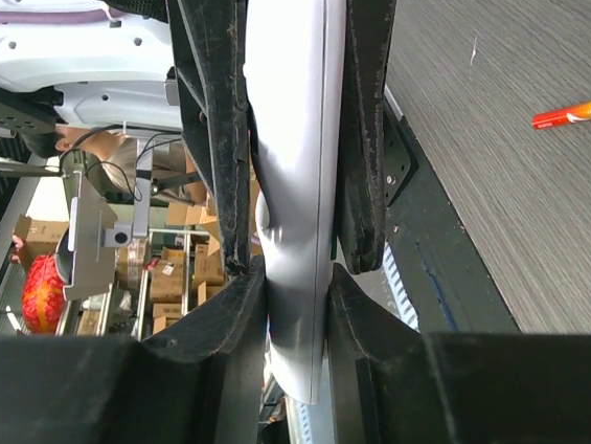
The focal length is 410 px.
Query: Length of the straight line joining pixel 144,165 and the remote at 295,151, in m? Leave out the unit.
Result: 0.772
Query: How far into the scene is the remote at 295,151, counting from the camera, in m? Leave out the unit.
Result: 0.087
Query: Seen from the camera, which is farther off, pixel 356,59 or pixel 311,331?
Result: pixel 311,331
